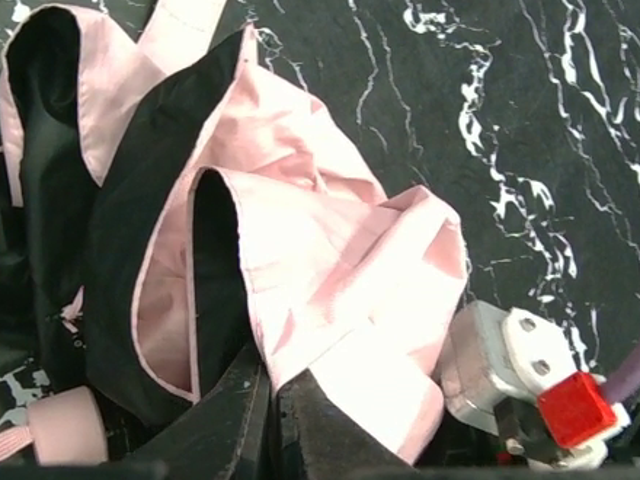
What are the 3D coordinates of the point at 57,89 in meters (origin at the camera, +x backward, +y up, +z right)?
(-0.217, 0.053, -0.092)

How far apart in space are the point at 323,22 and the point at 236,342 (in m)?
0.23

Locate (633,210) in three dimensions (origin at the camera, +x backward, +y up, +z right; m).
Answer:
(-0.484, 0.022, 0.233)

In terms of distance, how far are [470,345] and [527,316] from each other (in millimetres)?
27

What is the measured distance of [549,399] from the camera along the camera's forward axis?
0.664 ft

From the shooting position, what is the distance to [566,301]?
1.443ft

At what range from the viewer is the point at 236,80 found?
0.20 m

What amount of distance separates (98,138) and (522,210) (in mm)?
283

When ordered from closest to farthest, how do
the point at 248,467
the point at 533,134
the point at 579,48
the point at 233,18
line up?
the point at 248,467
the point at 233,18
the point at 533,134
the point at 579,48

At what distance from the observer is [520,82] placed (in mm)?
411

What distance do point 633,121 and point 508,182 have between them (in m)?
0.15

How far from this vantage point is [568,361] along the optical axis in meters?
0.23

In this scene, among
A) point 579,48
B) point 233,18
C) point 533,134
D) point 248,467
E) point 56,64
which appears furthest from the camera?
point 579,48

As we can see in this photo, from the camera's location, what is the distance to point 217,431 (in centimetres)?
8.6

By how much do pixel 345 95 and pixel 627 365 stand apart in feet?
0.65

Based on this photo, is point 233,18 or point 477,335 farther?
point 233,18

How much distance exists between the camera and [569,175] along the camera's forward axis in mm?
440

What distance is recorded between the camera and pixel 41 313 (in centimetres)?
21.8

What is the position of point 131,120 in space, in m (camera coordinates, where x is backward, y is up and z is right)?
(-0.213, 0.041, -0.064)

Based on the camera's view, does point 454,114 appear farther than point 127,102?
Yes

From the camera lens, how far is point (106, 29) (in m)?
0.22

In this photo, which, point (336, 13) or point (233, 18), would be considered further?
point (336, 13)

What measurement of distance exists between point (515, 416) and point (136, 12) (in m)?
0.22
